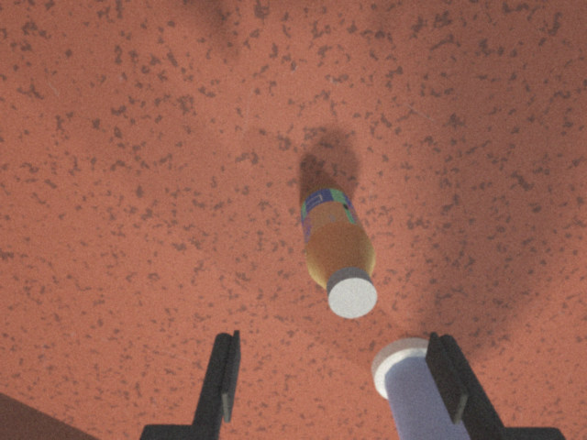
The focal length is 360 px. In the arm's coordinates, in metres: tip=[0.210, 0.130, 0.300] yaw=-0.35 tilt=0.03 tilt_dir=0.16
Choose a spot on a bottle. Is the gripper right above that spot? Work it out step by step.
Bottle: at (338, 250)
Spot straight below the gripper: (302, 176)
Gap right in the picture ≈ 0.018 m
Gap up in the picture ≈ -0.015 m
Picture right, in the arm's axes = (cos(yaw), sin(yaw)) = (cos(-0.35), sin(-0.35)) = (0.939, -0.343)
Picture up, in the arm's axes = (-sin(yaw), cos(yaw)) = (0.343, 0.939)
Move = gap right × picture right + gap up × picture up = 0.018 × (0.939, -0.343) + (-0.015) × (0.343, 0.939) = (0.012, -0.020) m
New position = tip + move = (0.210, 0.130) + (0.012, -0.020) = (0.222, 0.110) m
Length of the move = √(0.012² + (-0.020)²) = 0.023 m
Lined up (within 0.02 m)? 0.023 ≥ 0.02, so no
